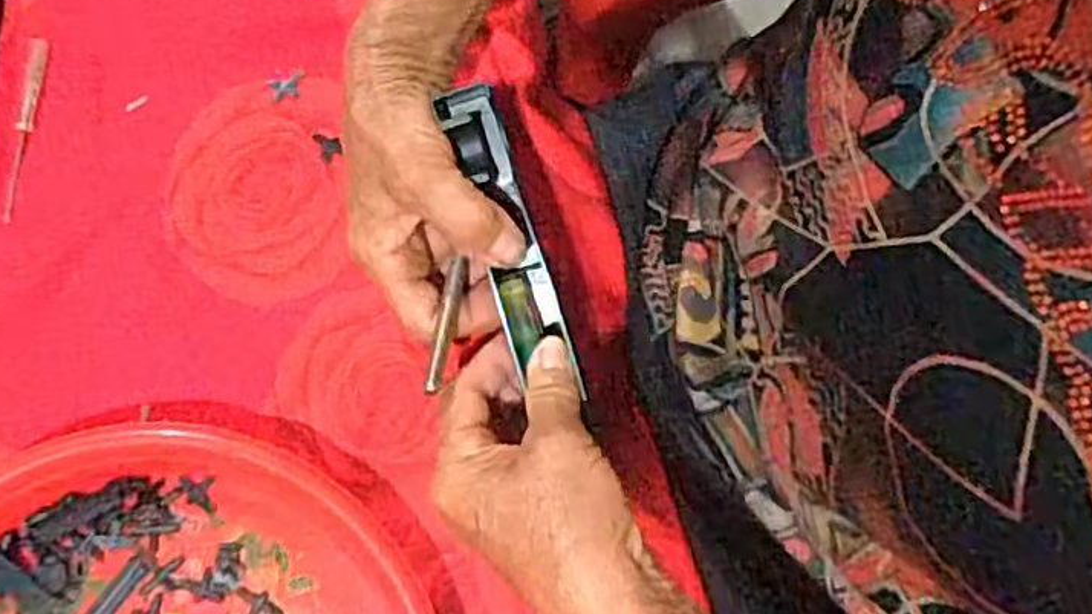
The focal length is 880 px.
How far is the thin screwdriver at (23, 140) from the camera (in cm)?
42.1
